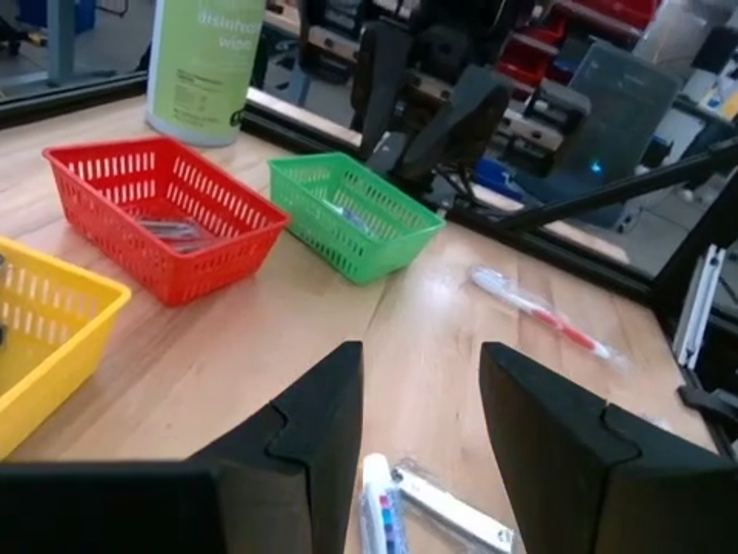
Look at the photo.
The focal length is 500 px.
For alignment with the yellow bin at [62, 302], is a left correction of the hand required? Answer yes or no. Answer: Yes.
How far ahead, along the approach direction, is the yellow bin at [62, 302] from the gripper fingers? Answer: 15.8 cm.
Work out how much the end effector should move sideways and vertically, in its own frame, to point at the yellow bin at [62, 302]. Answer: Left by 18.7 cm / down by 5.0 cm.
